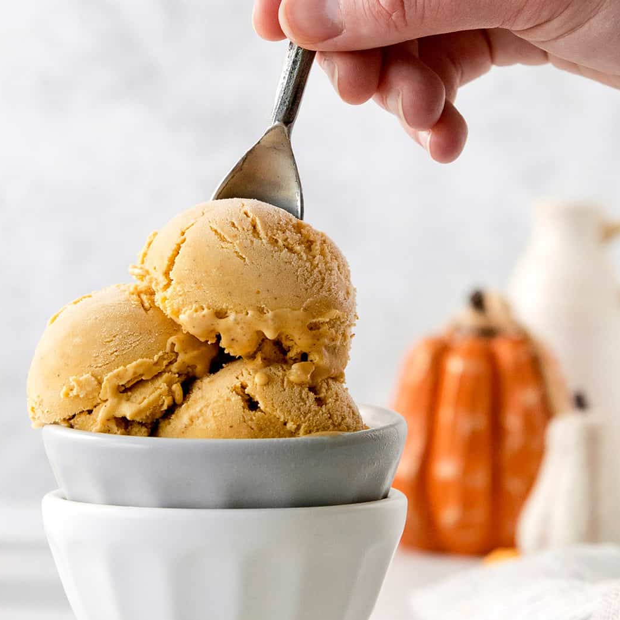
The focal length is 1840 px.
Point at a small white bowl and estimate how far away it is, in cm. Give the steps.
Pixel: (225, 597)
Endpoints: (64, 587), (374, 602)
Span in pixels = sqrt((374 - 64)^2 + (602 - 587)^2) = 310 px
True span ≈ 8.5 cm
Depth = focal length * true span / span in pixels = 1840 * 8.5 / 310 = 50.5 cm
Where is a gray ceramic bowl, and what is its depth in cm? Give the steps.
Pixel: (227, 467)
Endpoints: (54, 471), (396, 464)
Span in pixels = sqrt((396 - 54)^2 + (471 - 464)^2) = 342 px
True span ≈ 9.3 cm
Depth = focal length * true span / span in pixels = 1840 * 9.3 / 342 = 50.0 cm
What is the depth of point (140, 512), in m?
0.50
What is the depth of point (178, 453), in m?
0.49
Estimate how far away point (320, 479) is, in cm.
50.2
